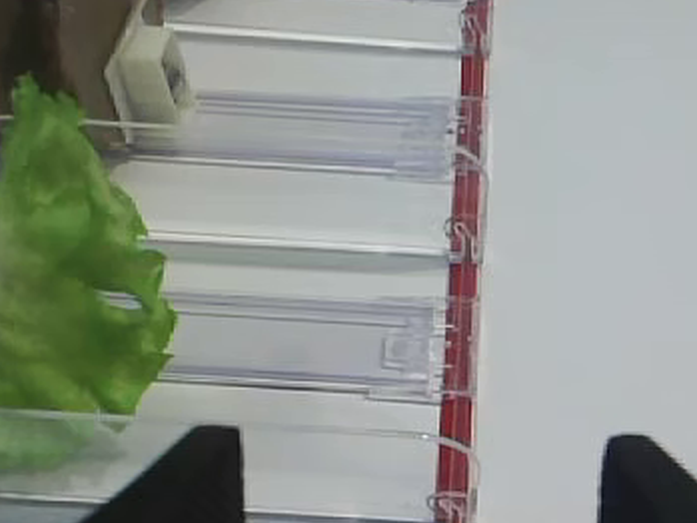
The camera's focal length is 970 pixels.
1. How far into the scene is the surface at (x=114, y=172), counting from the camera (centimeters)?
38 centimeters
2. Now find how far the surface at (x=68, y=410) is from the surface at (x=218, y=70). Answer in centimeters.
18 centimeters
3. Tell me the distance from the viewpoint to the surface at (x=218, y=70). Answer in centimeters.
42 centimeters
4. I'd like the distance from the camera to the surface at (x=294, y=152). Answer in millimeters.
389 millimeters
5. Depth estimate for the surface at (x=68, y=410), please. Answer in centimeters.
29 centimeters
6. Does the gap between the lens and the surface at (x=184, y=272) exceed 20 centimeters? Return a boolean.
true
